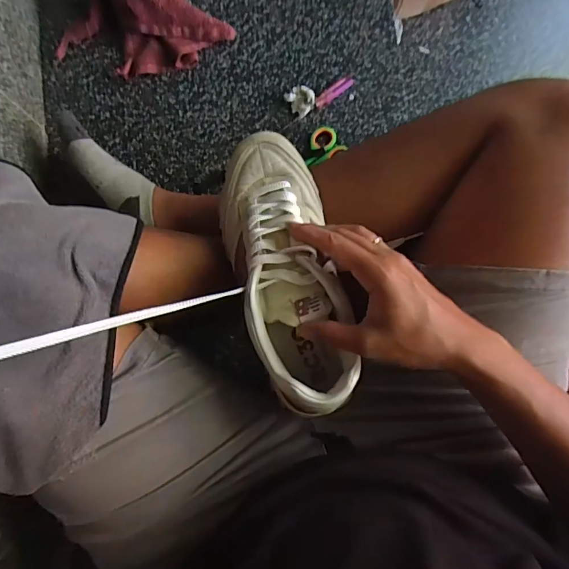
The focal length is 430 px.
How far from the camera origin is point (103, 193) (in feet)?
1.665

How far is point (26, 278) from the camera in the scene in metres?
0.327

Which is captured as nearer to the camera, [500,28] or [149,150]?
[149,150]

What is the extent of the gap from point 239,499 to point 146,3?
0.590m

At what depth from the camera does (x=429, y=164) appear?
434 millimetres

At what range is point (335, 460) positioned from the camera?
0.356 m

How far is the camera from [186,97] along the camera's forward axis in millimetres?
592

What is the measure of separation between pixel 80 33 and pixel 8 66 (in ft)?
0.422

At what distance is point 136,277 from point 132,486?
18.0 centimetres

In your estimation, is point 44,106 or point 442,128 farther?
point 44,106

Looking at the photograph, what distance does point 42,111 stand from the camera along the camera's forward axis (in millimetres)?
573

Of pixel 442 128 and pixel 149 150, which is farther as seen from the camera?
pixel 149 150

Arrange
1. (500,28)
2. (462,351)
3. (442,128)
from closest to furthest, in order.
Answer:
(462,351), (442,128), (500,28)

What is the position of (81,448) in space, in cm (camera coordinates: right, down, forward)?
(-16.3, 13.2, 33.9)

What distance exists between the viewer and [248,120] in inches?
23.45

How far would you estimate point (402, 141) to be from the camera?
445 mm

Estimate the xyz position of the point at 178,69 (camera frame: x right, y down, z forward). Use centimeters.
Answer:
(-14.7, -29.7, 58.9)

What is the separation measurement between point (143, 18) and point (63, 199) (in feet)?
0.863

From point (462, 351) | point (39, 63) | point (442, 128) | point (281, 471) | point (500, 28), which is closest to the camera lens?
point (462, 351)

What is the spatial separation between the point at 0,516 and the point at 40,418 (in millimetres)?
186

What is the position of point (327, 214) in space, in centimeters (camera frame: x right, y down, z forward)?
(4.4, -7.3, 45.3)

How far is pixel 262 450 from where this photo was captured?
1.329 feet

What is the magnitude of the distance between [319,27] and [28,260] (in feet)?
1.669
